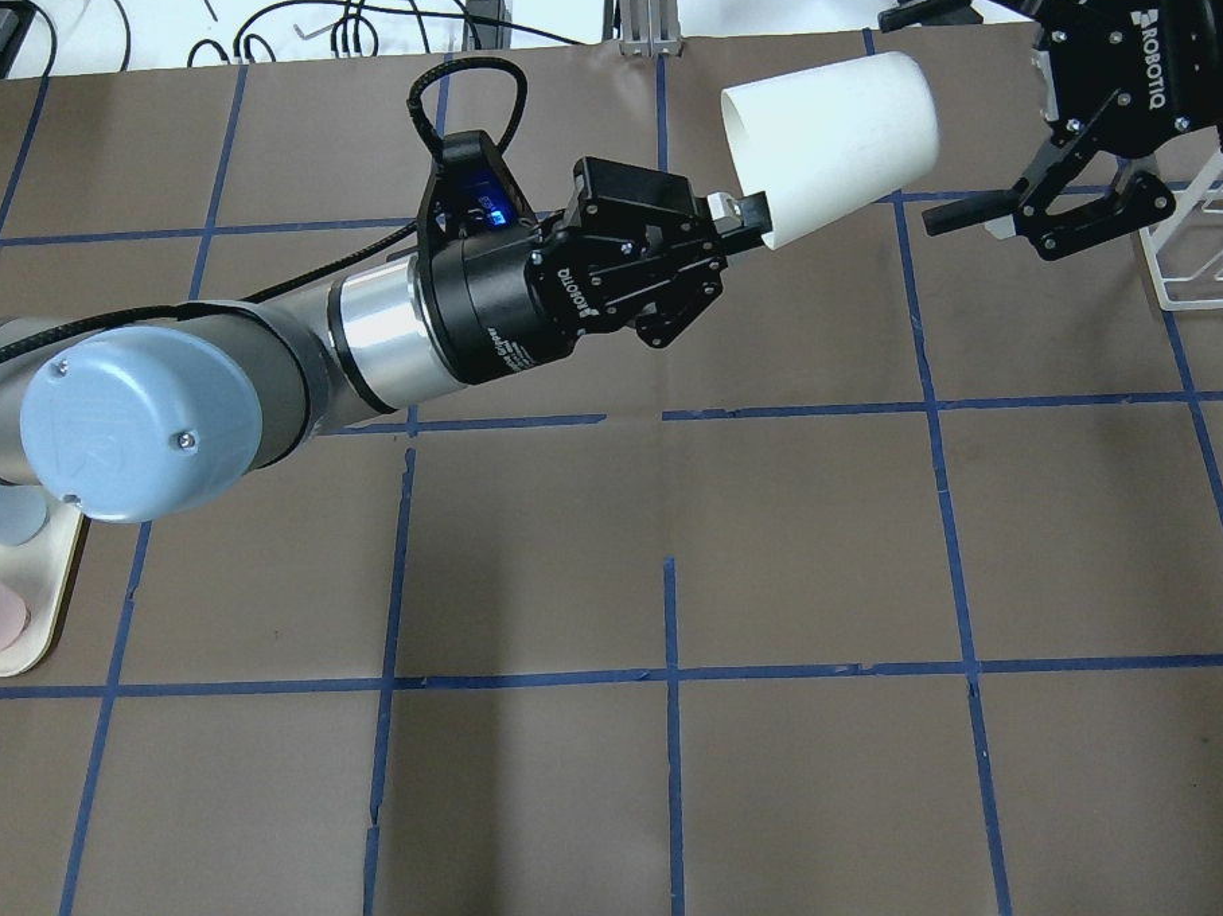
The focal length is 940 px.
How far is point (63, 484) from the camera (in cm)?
36.7
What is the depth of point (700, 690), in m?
0.776
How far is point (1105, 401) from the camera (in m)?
0.865
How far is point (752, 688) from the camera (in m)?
0.776
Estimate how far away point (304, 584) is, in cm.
83.4
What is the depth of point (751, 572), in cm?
81.6
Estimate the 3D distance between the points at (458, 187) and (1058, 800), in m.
0.635
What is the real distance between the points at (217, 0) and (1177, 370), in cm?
124.9
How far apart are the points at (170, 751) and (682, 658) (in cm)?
43.2
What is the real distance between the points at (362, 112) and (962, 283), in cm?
67.8
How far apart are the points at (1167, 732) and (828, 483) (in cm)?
33.0
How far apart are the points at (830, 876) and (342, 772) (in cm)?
39.7
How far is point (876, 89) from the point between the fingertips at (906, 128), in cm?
2.9
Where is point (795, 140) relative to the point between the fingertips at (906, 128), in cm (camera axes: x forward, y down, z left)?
-2.3, 1.3, 5.4
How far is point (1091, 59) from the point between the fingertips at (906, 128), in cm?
7.8
